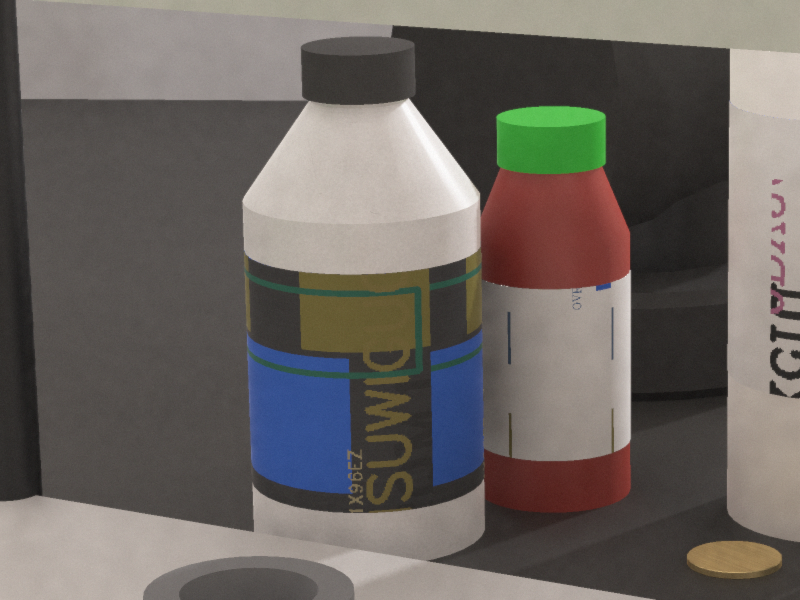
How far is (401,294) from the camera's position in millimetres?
762

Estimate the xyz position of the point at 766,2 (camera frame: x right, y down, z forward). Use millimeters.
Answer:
(52, -42, 421)

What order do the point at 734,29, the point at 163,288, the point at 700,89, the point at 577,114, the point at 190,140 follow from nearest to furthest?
the point at 734,29 < the point at 577,114 < the point at 700,89 < the point at 163,288 < the point at 190,140

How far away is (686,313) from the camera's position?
2.990ft

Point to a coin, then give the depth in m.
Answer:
[734, 560], 0.771 m

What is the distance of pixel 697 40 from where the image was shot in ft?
1.402

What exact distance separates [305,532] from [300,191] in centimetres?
9.2

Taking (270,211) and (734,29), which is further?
(270,211)

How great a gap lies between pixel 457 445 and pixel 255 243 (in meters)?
0.076

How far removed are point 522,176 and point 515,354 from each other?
1.93 inches

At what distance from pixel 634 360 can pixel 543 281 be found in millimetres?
119

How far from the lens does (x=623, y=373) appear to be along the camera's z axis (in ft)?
2.691

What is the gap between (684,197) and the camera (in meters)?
0.934

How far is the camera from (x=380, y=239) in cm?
75.7

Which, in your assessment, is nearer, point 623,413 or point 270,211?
point 270,211

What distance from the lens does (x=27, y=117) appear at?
4.597ft

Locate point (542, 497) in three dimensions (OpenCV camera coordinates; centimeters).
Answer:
(4.0, 5.5, 81.8)

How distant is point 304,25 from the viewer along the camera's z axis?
141.9cm
